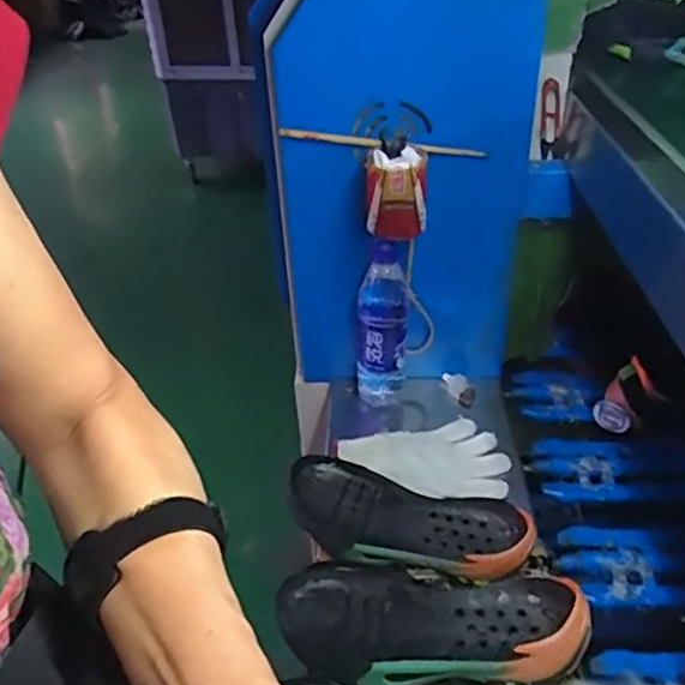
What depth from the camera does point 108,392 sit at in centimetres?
37.8

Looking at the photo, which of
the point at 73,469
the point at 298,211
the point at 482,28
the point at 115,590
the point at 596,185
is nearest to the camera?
the point at 115,590

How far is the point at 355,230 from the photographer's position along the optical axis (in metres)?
0.857

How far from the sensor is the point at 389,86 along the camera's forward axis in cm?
85.9

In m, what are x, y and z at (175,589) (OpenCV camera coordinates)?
(-0.074, 0.110, 0.304)

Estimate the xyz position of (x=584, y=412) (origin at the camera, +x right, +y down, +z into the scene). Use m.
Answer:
(0.330, 0.095, 0.906)

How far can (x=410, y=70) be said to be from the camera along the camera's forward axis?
0.826 meters

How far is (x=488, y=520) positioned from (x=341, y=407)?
0.971 ft

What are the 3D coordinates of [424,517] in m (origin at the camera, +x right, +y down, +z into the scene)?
(0.087, 0.185, 0.712)

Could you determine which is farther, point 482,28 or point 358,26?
point 358,26

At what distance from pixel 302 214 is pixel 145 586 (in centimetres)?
58.7

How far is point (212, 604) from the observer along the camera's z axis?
0.994ft

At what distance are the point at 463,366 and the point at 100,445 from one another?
64.0 centimetres

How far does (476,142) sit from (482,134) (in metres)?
0.013

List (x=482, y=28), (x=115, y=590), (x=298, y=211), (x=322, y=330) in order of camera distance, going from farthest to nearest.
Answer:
(x=322, y=330) > (x=298, y=211) > (x=482, y=28) > (x=115, y=590)

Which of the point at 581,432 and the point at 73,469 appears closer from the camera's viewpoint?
the point at 73,469

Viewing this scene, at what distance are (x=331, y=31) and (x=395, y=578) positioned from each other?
66.8 cm

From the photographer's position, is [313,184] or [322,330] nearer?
[313,184]

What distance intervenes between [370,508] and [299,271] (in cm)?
32.5

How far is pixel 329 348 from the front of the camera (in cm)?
93.6

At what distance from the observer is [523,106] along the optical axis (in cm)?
74.4

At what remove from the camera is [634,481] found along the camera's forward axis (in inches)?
31.85

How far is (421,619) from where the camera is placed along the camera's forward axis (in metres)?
0.590
